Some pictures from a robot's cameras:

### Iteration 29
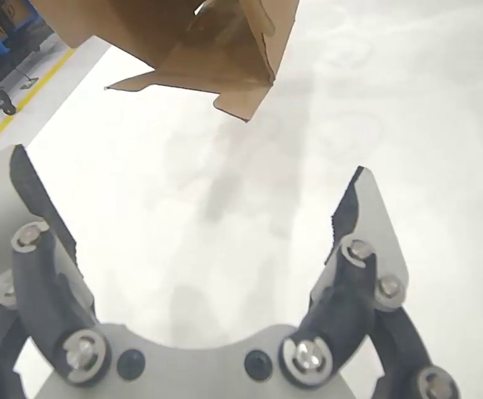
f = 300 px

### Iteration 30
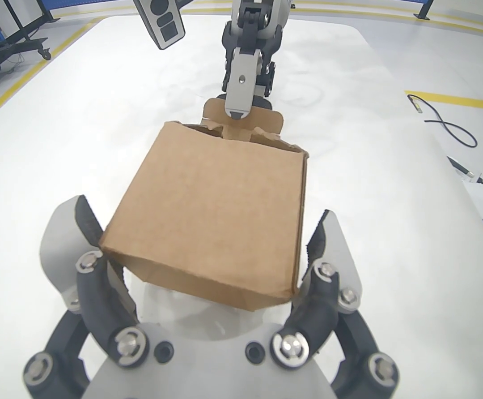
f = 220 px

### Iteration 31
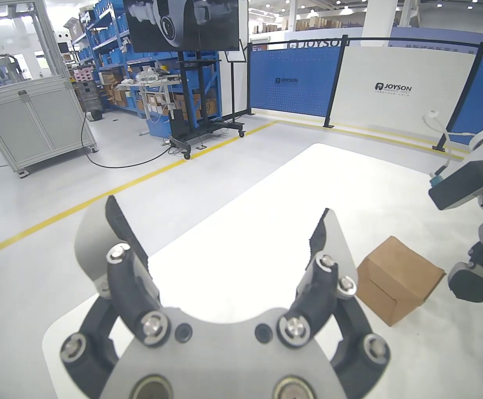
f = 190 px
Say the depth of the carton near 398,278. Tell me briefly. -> About 252 millimeters.
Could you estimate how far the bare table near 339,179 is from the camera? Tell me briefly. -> About 606 millimeters from the camera.
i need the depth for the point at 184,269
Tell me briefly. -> Close to 328 millimeters.
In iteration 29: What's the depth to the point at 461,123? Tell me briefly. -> 287 millimeters.
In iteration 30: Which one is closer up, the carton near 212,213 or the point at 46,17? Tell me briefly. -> It's the carton near 212,213.
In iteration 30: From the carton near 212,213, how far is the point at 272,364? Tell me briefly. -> Looks like 59 millimeters.
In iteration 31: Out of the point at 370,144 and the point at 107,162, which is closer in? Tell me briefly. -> Pretty sure it's the point at 107,162.
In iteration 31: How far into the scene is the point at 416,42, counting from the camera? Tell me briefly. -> Close to 2243 millimeters.
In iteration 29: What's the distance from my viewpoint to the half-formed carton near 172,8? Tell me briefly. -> The camera is 195 millimeters from the half-formed carton near 172,8.
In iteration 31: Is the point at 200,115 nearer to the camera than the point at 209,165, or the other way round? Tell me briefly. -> Going with the point at 209,165.
